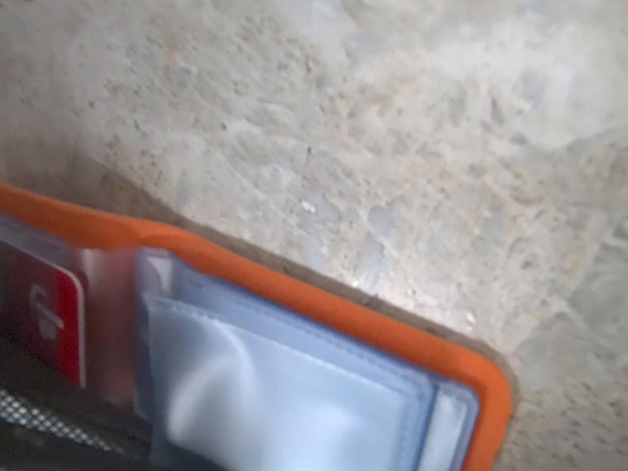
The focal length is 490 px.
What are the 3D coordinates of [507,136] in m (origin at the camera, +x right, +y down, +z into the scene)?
(0.028, -0.013, 0.069)

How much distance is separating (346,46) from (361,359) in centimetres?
4.8

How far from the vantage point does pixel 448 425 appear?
0.076 m

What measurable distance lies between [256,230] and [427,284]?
0.035 metres

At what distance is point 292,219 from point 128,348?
4.5cm

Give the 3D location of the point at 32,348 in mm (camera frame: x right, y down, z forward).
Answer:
(-56, 22, 108)

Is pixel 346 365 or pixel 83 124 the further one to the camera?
pixel 83 124

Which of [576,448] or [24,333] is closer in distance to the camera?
[576,448]

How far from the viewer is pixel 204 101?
0.098 metres

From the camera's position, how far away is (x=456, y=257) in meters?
0.076

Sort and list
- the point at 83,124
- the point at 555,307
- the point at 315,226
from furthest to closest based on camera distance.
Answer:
the point at 83,124
the point at 315,226
the point at 555,307

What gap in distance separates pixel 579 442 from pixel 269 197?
0.067 m

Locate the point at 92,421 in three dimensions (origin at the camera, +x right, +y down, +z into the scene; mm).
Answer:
(-41, 33, 95)

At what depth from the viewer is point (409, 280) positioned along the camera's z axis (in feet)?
0.266

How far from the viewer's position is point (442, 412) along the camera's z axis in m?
0.076

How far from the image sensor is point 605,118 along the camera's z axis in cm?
6.2

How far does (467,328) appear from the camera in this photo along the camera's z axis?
7.7 cm

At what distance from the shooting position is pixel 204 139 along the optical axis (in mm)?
99

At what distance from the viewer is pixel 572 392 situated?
0.069 m

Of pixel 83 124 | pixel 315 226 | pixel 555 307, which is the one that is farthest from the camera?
pixel 83 124

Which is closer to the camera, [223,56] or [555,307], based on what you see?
[555,307]
